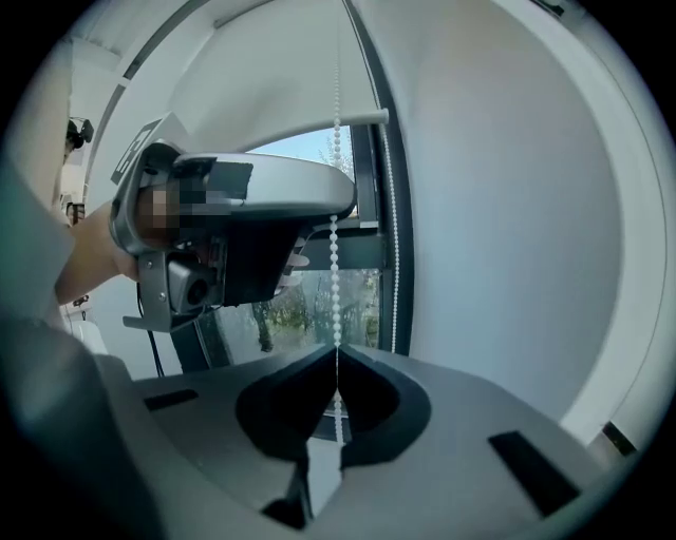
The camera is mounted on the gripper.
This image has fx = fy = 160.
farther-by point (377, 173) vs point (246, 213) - 6.9 inches.
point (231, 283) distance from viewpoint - 4.5 inches.
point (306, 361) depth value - 2.5 inches.
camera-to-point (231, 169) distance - 2.8 inches.
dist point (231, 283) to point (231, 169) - 3.4 inches.
